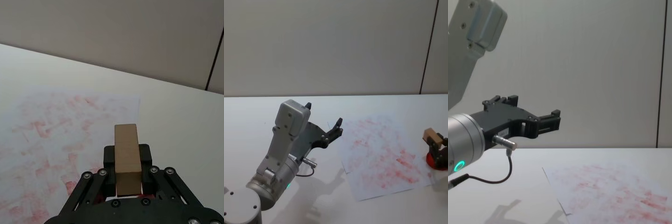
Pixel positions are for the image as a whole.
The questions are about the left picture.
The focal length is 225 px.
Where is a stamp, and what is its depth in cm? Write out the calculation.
Pixel: (125, 146)
Opposite edges: (114, 160), (140, 159)
Apparent size = √((140 - 114)² + (160 - 159)²) = 26 px
True size ≈ 1.8 cm
Depth = focal length × true size / apparent size = 225 × 1.8 / 26 = 15.6 cm
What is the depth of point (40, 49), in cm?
57.0
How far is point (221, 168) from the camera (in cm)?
28.8
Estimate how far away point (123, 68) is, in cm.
52.5
